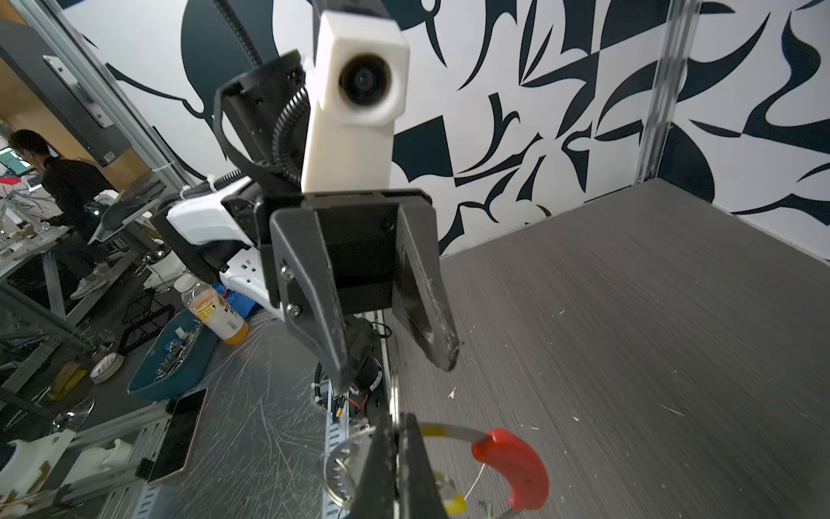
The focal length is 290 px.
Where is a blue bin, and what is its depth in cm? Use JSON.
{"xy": [157, 390], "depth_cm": 63.8}
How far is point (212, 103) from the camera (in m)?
0.539
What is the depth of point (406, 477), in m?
0.068
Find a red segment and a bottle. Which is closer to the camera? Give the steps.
Red segment: pixel (531, 476), depth ≈ 12.1 cm
Bottle: pixel (203, 299), depth ≈ 67.4 cm
Depths: 12.1 < 67.4
Closer to the camera: red segment
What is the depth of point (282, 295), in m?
0.165
